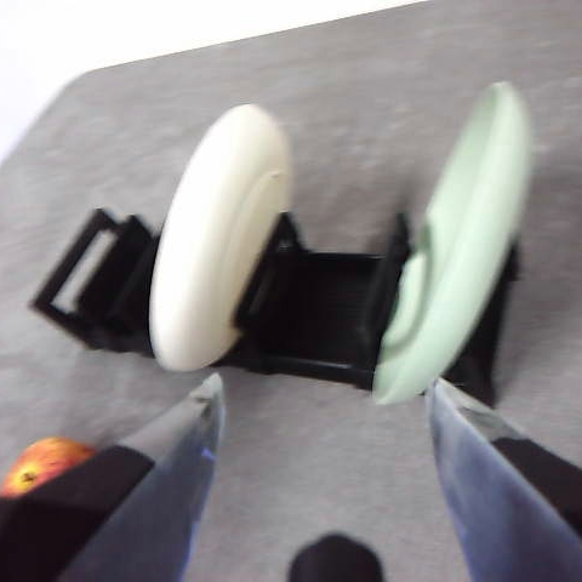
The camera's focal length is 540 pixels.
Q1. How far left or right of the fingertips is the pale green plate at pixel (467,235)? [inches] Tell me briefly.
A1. About 2.5 inches to the right.

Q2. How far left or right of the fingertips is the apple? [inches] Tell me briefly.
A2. About 8.5 inches to the left.

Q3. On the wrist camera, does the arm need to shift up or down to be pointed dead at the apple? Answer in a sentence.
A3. Shift down, then it points at the apple.

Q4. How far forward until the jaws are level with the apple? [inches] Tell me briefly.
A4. Still 9.5 inches.

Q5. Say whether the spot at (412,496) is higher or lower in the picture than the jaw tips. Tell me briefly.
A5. In the picture, the spot at (412,496) appears lower than the jaw tips.

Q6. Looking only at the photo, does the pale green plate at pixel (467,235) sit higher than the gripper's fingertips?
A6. Yes.

